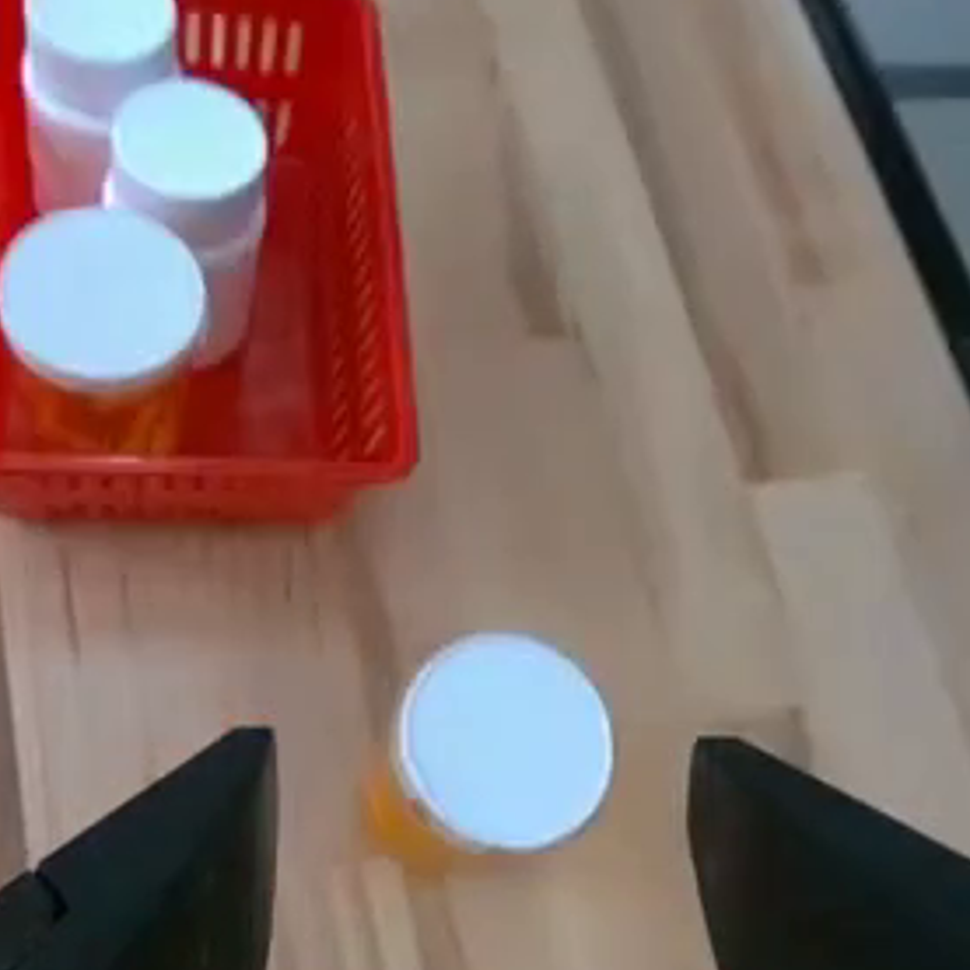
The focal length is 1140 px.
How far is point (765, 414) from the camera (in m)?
0.36
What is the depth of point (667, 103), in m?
0.40
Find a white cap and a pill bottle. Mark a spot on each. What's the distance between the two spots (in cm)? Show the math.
White cap: at (502, 716), depth ≈ 23.5 cm
Pill bottle: at (89, 22), depth ≈ 26.9 cm
Gap across the image ≈ 18.8 cm
Depth gap = 26.9 - 23.5 = 3.4 cm
Total distance = sqrt(gap across the image^2 + depth gap^2) = sqrt(18.8^2 + 3.4^2) = 19.1 cm
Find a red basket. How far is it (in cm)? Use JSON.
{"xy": [299, 418], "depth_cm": 32.0}
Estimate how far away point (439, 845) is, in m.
0.26
